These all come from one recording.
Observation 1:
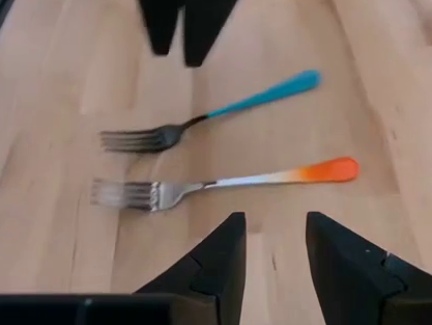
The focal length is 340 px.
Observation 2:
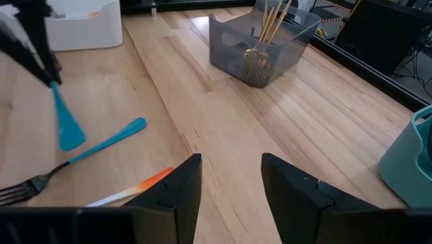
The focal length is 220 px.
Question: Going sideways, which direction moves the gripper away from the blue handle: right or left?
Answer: Right

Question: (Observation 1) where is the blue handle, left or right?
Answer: Right

